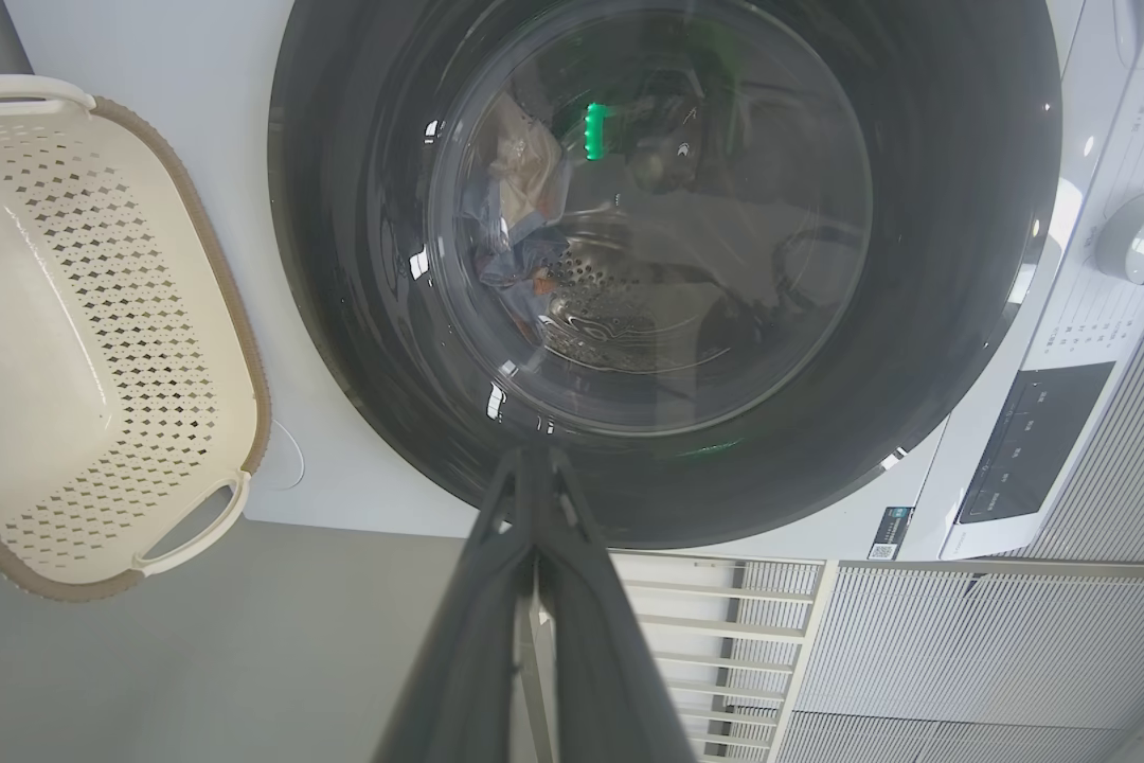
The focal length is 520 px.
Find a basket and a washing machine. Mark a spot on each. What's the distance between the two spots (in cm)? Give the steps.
Basket: pixel (70, 409), depth ≈ 40.5 cm
Washing machine: pixel (711, 242), depth ≈ 36.0 cm
Offset across the image ≈ 51.5 cm
Depth offset = 40.5 − 36.0 = 4.5 cm
Distance = √(offset across the image² + depth offset²) = √(51.5² + 4.5²) = 51.7 cm
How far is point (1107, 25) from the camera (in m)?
0.240
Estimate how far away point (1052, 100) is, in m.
0.240
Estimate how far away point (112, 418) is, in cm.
43.1
